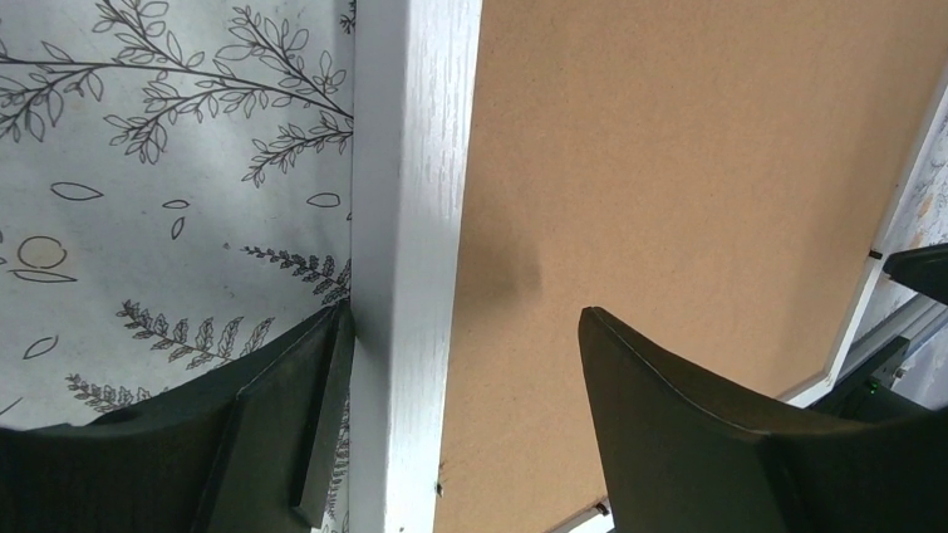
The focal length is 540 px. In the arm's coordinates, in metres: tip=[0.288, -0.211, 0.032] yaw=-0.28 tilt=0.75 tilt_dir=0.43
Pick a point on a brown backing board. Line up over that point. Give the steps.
Brown backing board: at (708, 69)
Going straight down, the gripper lands at: (453, 303)
Gap right in the image: about 0.102 m
Gap up in the image: about 0.059 m
Image right, in the arm's axes = (cos(yaw), sin(yaw)) = (cos(-0.28), sin(-0.28)) = (0.961, -0.276)
Image up, in the arm's axes = (-sin(yaw), cos(yaw)) = (0.276, 0.961)
Move = gap right * image right + gap up * image up = 0.102 * (0.961, -0.276) + 0.059 * (0.276, 0.961) = (0.114, 0.029) m
New position = tip + move = (0.288, -0.211) + (0.114, 0.029) = (0.402, -0.182) m
Distance to move = sqrt(0.114^2 + 0.029^2) = 0.118 m
Already lined up (within 0.02 m)? 0.118 >= 0.02, so no
